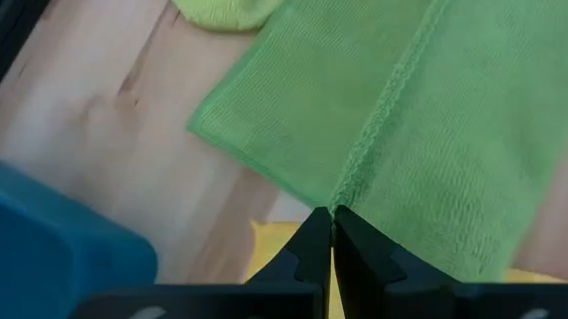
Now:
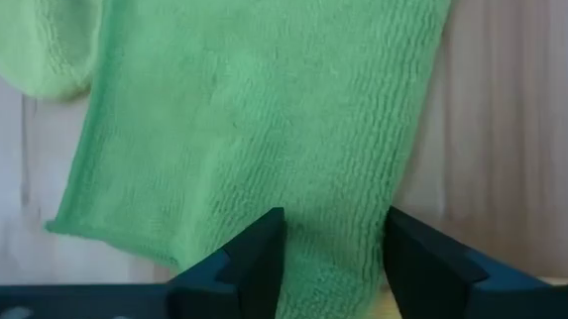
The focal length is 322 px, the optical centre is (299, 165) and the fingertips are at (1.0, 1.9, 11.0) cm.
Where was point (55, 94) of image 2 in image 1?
[213, 22]
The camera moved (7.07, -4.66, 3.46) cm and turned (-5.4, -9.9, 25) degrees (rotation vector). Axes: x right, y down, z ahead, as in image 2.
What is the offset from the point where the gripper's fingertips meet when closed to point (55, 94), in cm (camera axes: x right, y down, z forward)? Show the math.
Match in image 1: (213, 22)
Lens distortion: small
With the camera's turn undone = (213, 22) rotated by (5.4, 9.9, -25) degrees = (209, 31)
Parallax in x = 209 - 55 = 154 px
Pixels from centre = 209 - 299 = -90 px
Depth = (focal length * move right - pixels from centre * move ahead) / parallax = (322 * 7.07 - (-90) * 3.46) / 154 = (2276.54 - (-311.4)) / 154 = 2587.94 / 154 = 16.8 cm
Right of the camera: about -12.9 cm
Down from the camera: about -3.7 cm
Offset = (right, down, depth) - fingertips = (-12.9, -3.7, 16.8) - (1.0, 1.9, 11.0) = (-13.9, -5.6, 5.8) cm
Between the fingers? no
